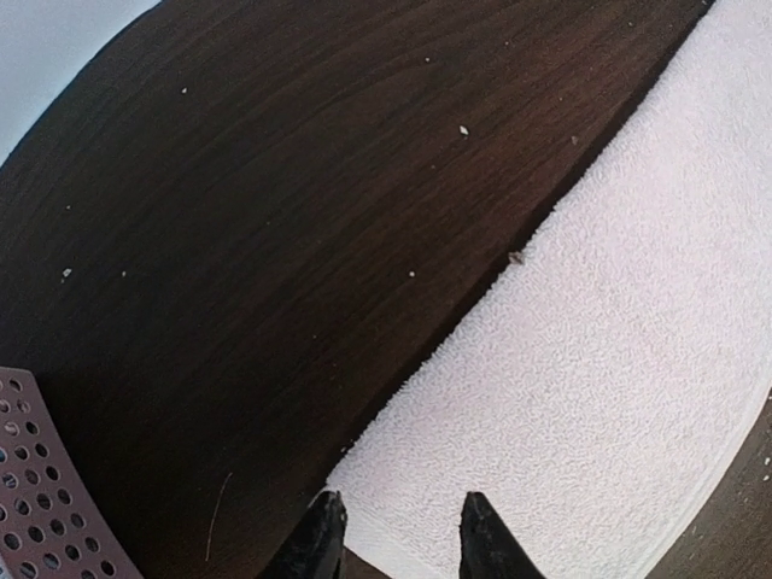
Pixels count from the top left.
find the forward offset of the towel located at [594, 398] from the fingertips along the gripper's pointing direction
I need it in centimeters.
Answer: 6.8 centimetres
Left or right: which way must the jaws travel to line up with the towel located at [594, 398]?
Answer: right
